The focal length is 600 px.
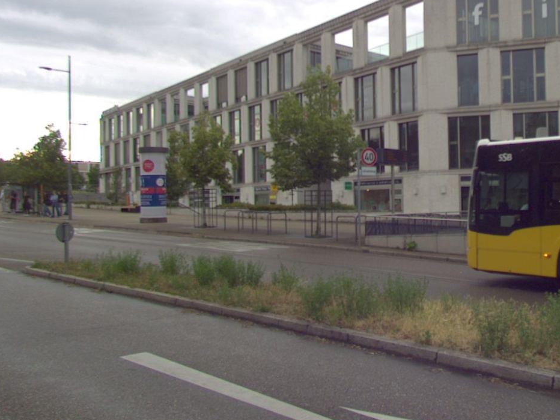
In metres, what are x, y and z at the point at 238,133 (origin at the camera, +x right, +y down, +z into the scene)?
(-3.93, -7.54, 61.43)

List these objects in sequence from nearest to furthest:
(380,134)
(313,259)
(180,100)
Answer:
(313,259) < (380,134) < (180,100)

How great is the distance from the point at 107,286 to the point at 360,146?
598 inches

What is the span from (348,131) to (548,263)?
1275 cm

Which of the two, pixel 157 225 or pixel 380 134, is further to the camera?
pixel 380 134

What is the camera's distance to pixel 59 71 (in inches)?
1598

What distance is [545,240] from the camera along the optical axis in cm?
1040

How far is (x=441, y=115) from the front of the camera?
3769cm

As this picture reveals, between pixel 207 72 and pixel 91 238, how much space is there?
139 ft

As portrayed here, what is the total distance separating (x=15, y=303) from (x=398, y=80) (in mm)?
35335

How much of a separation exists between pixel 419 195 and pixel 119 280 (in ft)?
101

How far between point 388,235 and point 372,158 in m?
2.63

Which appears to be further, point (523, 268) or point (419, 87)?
point (419, 87)

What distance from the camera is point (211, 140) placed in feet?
95.7

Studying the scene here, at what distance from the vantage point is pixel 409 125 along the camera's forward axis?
41.3 m

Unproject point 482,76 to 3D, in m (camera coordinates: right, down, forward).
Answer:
(12.84, -8.26, 36.42)

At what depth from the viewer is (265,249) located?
20371 millimetres

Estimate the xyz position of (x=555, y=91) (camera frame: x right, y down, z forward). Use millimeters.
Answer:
(16815, -7068, 34315)

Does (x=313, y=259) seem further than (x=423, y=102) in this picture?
No

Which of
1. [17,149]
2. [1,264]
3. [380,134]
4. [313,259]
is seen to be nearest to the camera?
[1,264]

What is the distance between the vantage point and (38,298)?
9816mm

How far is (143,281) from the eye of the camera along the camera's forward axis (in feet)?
34.6

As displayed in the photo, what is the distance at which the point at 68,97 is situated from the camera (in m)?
40.9
